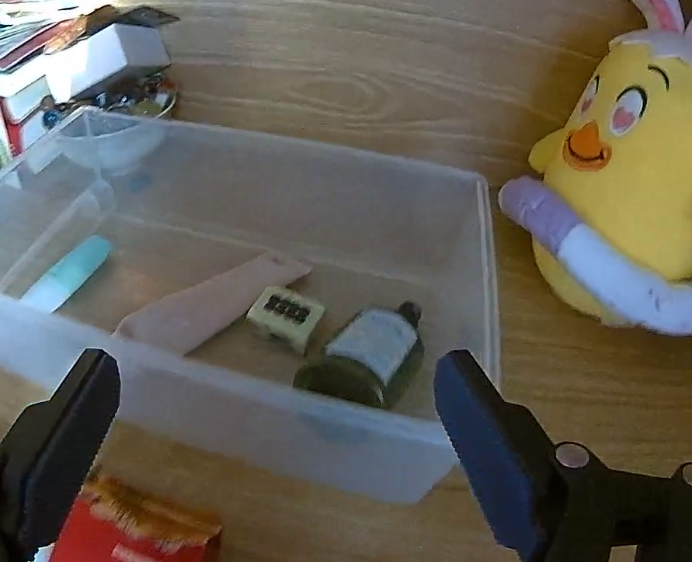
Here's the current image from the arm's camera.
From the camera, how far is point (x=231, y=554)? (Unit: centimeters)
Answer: 17.0 cm
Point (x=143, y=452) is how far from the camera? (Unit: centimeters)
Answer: 19.6 cm
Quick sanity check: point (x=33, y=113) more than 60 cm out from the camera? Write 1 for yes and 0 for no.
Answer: 0
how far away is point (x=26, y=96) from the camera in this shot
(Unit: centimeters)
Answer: 28.5 cm
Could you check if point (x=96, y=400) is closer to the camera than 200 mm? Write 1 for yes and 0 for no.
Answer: 1
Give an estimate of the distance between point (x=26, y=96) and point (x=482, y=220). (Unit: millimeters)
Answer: 331 mm
